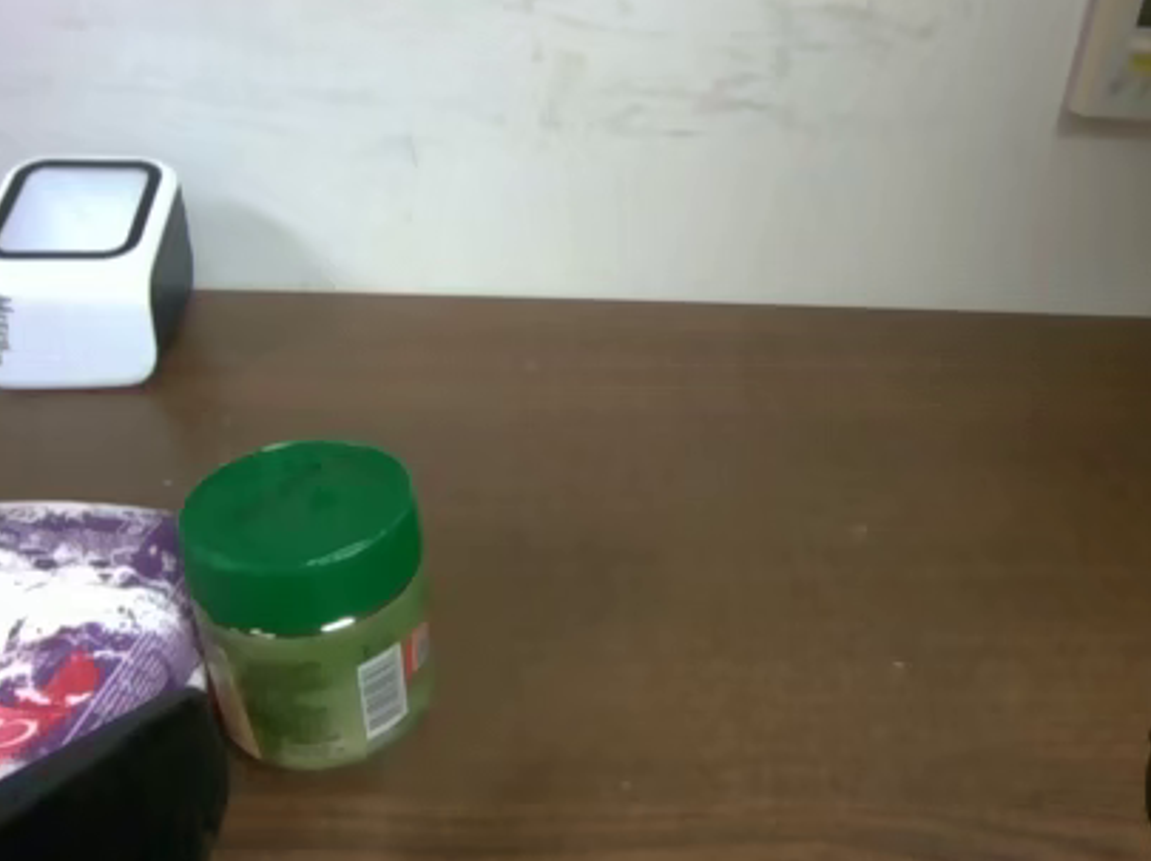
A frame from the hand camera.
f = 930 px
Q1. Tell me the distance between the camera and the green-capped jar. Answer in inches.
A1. About 10.5 inches.

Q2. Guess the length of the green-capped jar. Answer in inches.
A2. About 4.0 inches.

